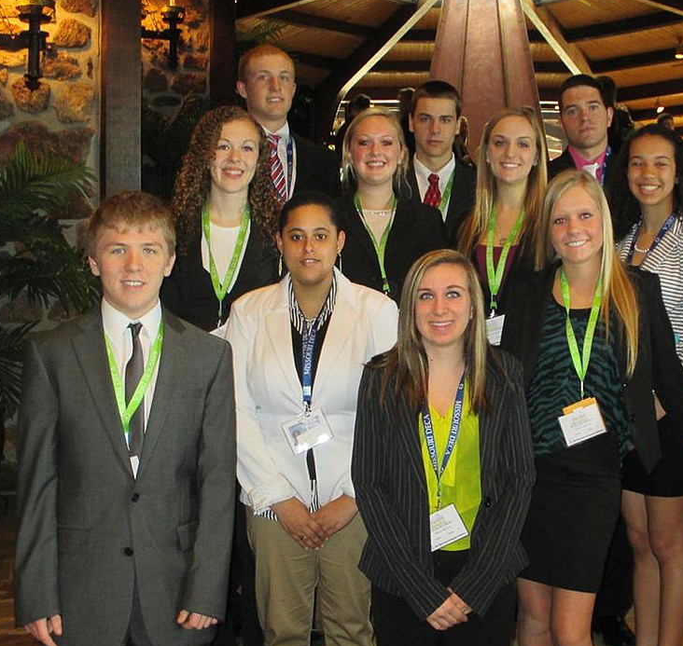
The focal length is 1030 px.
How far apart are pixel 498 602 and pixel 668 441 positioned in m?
0.76

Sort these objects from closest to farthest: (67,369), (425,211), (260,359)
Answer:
1. (67,369)
2. (260,359)
3. (425,211)

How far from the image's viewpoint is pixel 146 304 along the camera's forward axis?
96.2 inches

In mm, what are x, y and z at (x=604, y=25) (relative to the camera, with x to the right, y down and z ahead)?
(2633, -2984, 10342)

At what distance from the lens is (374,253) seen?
3.31 m

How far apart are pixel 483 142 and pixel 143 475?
5.59 ft

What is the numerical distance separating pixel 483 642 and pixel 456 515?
33 cm

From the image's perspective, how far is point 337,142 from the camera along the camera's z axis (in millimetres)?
4678

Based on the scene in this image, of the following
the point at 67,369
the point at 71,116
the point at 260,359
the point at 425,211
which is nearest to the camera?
the point at 67,369

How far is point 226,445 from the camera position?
2469mm

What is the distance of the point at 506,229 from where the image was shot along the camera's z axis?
3.31m

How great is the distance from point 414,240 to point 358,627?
1.22 metres

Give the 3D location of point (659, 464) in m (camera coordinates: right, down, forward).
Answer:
(0.91, 0.41, 2.96)

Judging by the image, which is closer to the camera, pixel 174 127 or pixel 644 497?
pixel 644 497

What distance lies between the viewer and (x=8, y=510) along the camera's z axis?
16.5 ft

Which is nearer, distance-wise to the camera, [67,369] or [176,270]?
[67,369]

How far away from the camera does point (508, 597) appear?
2.61 m

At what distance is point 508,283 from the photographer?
3.11 metres

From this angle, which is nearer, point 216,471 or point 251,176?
point 216,471

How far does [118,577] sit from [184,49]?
477 cm

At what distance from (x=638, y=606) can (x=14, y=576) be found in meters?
1.84

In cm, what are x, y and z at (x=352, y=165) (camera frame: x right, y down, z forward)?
(4, -53, 345)

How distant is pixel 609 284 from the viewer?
9.17 ft
